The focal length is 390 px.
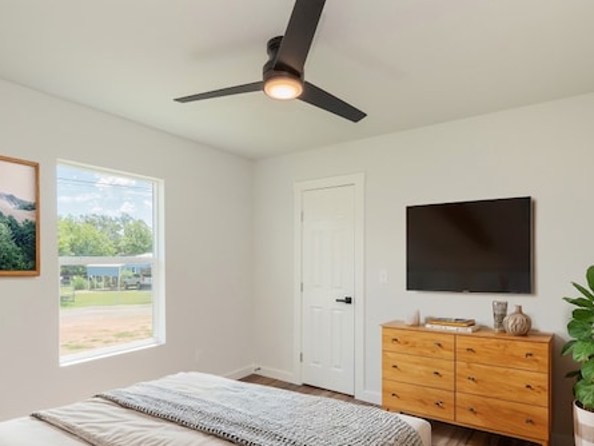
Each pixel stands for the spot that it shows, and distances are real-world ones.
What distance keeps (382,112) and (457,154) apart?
765 millimetres

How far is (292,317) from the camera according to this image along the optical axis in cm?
436

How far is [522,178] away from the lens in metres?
3.14

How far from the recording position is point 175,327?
12.3ft

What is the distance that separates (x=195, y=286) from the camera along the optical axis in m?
3.99

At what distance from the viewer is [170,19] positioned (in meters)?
2.08

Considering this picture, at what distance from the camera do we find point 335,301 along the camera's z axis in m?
4.05

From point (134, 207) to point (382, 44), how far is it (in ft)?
8.33

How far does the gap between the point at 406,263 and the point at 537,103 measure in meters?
1.60

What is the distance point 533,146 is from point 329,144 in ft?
6.08

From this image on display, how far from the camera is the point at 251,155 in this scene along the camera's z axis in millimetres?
4603

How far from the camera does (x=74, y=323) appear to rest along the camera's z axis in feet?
10.1

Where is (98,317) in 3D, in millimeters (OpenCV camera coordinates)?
(-1703, 814, 3270)

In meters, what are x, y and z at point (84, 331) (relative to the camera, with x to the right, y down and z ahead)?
(-1.76, 0.91, 3.15)

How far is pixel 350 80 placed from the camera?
8.89 feet

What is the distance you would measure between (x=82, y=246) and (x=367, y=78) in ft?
8.39

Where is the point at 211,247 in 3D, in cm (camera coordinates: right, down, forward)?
(-92, 28, 421)

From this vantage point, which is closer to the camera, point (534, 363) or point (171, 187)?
point (534, 363)

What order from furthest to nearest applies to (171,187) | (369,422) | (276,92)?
(171,187)
(276,92)
(369,422)

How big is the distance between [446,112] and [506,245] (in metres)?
1.17

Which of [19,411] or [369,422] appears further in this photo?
[19,411]

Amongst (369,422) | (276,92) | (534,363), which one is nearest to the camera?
(369,422)
